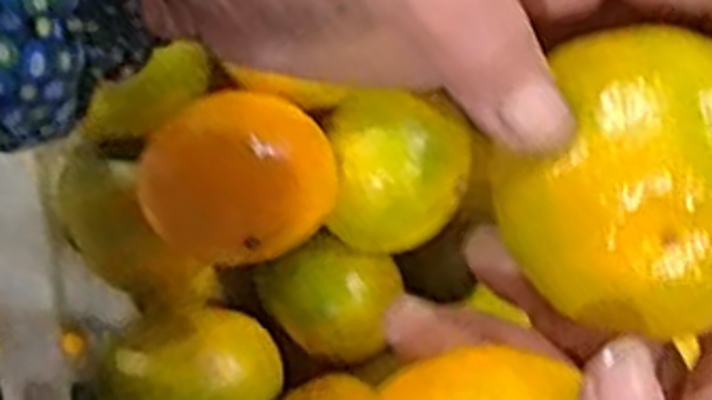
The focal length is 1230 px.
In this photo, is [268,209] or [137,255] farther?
[137,255]

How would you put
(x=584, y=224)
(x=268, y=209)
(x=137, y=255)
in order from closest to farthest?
(x=584, y=224)
(x=268, y=209)
(x=137, y=255)

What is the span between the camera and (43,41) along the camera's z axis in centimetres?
26.7

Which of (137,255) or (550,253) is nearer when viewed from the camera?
(550,253)

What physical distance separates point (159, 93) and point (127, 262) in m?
0.07

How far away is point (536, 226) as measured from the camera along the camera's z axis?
26.5cm

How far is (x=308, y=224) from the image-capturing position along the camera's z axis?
0.43 m

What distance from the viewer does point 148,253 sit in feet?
1.53

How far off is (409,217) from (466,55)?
8.62 inches

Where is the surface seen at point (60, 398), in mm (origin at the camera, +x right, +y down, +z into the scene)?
(-102, 69, 454)

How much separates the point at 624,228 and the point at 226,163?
187mm

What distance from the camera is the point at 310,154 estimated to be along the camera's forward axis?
16.71 inches

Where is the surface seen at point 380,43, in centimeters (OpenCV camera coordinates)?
(0.6, -3.6, 28.2)

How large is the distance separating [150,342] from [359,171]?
9.7 centimetres

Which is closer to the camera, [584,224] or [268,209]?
[584,224]

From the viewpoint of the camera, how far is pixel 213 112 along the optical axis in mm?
422

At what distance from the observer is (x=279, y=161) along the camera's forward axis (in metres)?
0.41

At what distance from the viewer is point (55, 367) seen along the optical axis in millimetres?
458

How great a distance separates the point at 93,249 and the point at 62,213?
0.057 ft

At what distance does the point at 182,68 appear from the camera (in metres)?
0.43

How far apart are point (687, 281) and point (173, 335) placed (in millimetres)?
245

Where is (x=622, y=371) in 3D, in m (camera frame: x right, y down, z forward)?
(0.055, 0.035, 0.250)

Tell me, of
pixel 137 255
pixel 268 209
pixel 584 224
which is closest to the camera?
pixel 584 224
